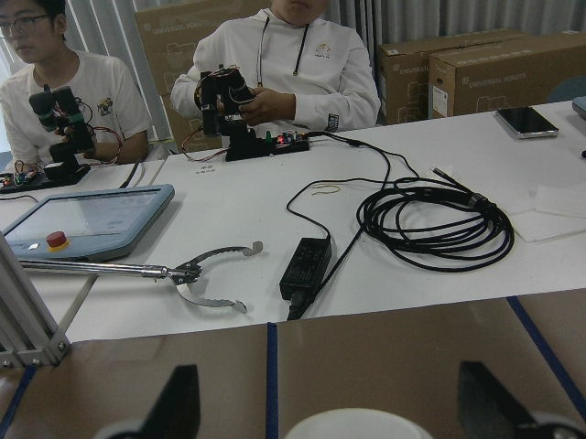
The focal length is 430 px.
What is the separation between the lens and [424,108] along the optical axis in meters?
2.838

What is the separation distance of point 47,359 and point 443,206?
0.587 meters

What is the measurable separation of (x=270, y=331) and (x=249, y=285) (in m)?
0.186

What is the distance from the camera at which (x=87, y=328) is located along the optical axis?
57.9cm

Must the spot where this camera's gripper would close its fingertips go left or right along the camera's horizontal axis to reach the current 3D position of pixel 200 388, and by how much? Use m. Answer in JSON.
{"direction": "left", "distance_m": 0.096}

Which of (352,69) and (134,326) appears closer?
(134,326)

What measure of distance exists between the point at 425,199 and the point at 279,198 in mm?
264

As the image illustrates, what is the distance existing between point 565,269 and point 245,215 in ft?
1.629

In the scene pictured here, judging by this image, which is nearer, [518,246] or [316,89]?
[518,246]

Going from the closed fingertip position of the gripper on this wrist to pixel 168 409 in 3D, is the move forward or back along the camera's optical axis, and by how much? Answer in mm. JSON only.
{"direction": "back", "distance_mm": 44}

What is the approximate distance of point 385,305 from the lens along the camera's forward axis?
0.540m

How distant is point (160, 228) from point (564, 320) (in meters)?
0.629

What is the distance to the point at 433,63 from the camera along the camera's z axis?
8.383 ft

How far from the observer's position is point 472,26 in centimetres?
298.7

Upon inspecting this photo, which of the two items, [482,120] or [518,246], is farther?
[482,120]

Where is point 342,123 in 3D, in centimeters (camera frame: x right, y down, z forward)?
(13.9, -27.8, 123.4)

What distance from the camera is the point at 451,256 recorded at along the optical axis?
58.8 centimetres

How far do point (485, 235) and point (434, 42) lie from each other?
2.597 m

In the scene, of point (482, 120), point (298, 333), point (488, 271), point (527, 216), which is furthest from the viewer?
point (482, 120)

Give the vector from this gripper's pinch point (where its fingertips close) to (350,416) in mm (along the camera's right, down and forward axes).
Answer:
(32, 100, 179)

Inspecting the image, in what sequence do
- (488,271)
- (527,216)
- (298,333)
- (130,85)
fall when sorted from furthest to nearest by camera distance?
1. (130,85)
2. (527,216)
3. (488,271)
4. (298,333)

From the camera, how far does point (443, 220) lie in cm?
66.7

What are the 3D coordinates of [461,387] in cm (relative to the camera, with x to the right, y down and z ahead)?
(5.6, 5.6, 14.2)

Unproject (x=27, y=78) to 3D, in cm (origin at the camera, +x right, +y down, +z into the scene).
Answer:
(-78.1, -41.3, 123.4)

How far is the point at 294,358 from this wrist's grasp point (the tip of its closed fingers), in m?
0.245

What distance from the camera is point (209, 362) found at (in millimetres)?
404

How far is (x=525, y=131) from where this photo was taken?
0.874 m
